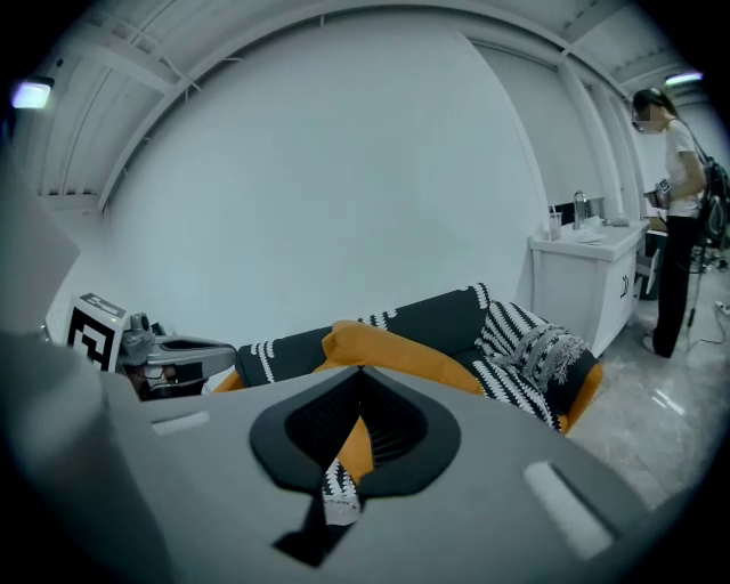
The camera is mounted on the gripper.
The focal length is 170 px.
The actual distance between the spot at 354,307 and the spot at 297,228 is close to 48.3 cm.
Of the spot at 211,301 and the spot at 504,170, the one with the larger depth is the spot at 211,301.
The z-distance from the camera to the spot at 439,260 is 80.7 cm.
Looking through the camera, the spot at 354,307 is about 87.2 cm away.
The estimated depth of the spot at 483,160 from the camera is 66.9 cm.
The range from the camera to the spot at 224,210 is 75.0 cm.
